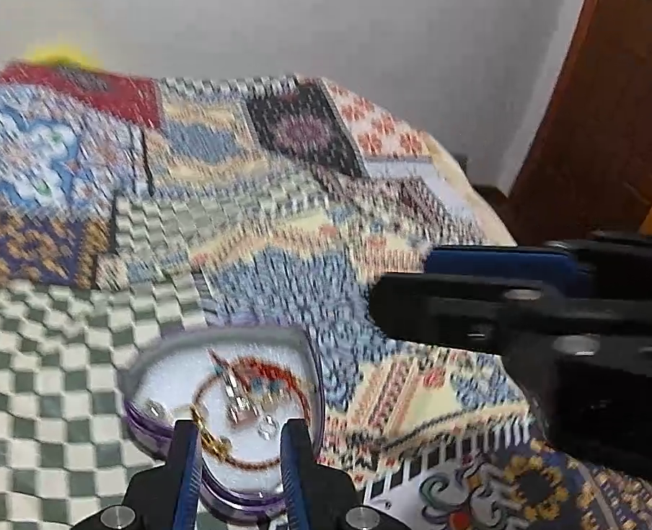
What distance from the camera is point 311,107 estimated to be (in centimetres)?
71.0

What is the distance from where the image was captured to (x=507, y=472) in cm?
20.0

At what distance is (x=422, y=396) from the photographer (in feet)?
0.760

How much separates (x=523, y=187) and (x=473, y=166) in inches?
11.18

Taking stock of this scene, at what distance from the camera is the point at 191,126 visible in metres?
0.607

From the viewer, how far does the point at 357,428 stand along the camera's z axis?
0.227 metres

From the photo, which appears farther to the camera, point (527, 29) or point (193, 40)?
point (527, 29)

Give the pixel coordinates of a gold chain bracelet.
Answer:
[203,428]

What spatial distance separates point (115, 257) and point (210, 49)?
1.131 metres

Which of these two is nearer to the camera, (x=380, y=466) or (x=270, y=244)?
(x=380, y=466)

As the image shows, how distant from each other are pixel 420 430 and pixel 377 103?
160.6 centimetres

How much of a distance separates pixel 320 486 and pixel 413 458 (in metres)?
0.127

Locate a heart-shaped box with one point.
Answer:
(164, 356)

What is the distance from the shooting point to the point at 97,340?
0.228 metres

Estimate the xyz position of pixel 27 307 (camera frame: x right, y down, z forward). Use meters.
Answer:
(-0.186, 0.023, 0.233)

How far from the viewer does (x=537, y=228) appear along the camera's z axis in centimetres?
201.7

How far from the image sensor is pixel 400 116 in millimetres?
1735

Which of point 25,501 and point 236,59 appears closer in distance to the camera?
point 25,501

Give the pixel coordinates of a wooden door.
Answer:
(632, 75)

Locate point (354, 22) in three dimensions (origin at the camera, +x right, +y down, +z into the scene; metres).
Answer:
(0.131, -0.838, 1.376)
